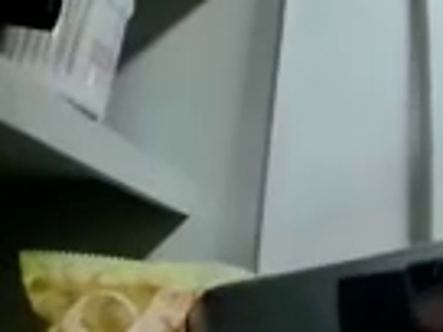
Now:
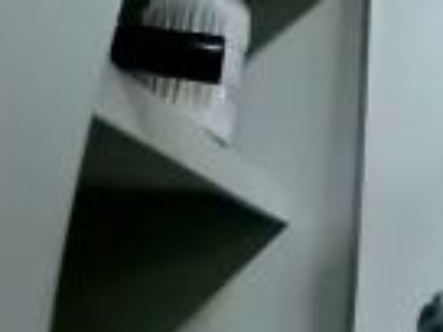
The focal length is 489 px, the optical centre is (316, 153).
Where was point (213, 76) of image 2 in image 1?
[54, 19]
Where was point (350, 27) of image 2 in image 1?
[266, 4]
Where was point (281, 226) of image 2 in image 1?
[180, 219]
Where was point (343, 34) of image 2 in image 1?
[259, 11]
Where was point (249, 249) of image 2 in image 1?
[143, 244]
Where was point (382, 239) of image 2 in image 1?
[291, 236]
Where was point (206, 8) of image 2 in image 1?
out of view
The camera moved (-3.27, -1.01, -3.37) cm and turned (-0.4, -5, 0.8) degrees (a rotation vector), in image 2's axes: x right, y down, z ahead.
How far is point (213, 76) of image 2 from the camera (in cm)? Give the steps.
Match in image 1: (54, 19)
Lens distortion: too large to triangulate
Depth ≈ 16.8 cm
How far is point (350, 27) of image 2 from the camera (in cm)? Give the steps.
Match in image 1: (266, 4)
Lens distortion: small
Without the rotation = (266, 4) rotated by (0.4, 5, -0.8) degrees = (307, 1)
Disparity in x = 307 − 350 = -43 px
Pixels from centre = 307 − 316 = -9 px
Depth = (focal length × move right − pixels from centre × move ahead) ÷ disparity = (489 × (-3.27) − (-9) × (-3.37)) ÷ (-43) = (-1599.03 − 30.33) ÷ (-43) = -1629.36 ÷ (-43) = 37.9 cm
